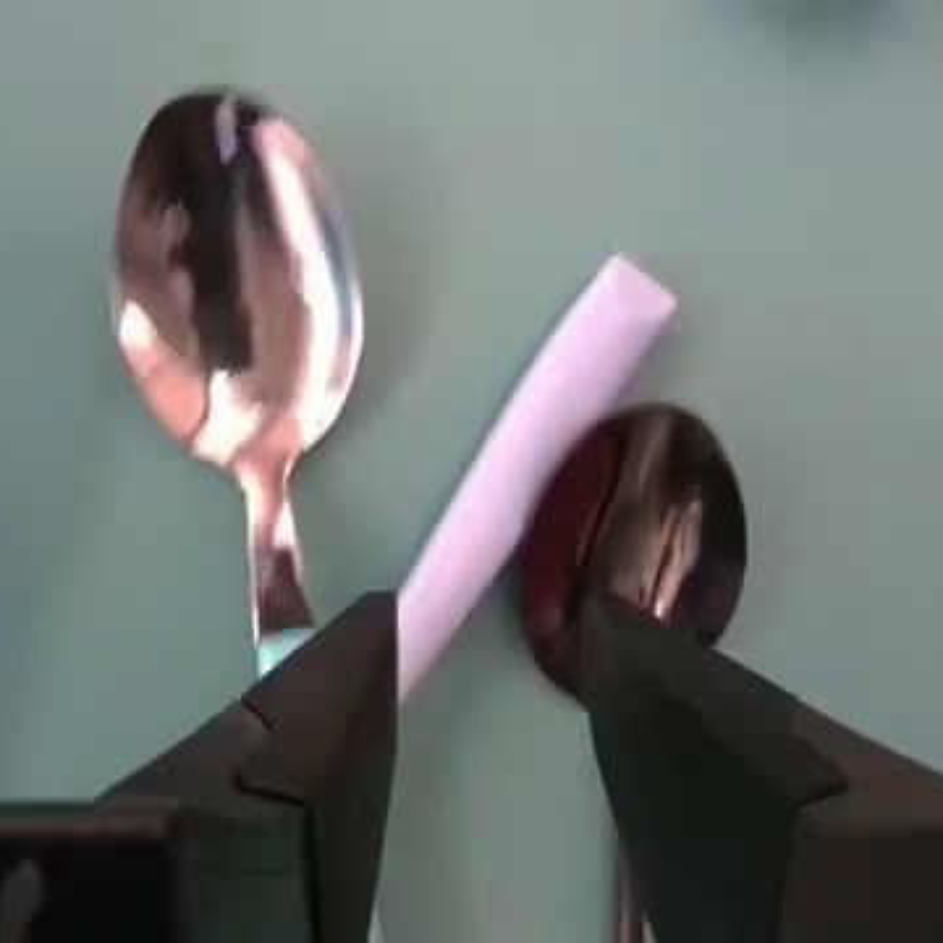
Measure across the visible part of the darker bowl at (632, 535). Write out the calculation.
Physical size ≈ 3.9 cm
Edges: (521, 581), (742, 500)
Apparent size = √((742 − 521)² + (581 − 500)²) = 235 px
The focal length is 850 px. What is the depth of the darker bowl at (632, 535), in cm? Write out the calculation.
Depth = focal length × physical size ÷ apparent size = 850 × 3.9 ÷ 235 = 14.1 cm
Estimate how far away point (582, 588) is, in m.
0.136
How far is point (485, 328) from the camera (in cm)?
14.8
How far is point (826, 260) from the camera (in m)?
0.155
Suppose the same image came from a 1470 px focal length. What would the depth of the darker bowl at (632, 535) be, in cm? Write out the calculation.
Depth = focal length × physical size ÷ apparent size = 1470 × 3.9 ÷ 235 = 24.4 cm
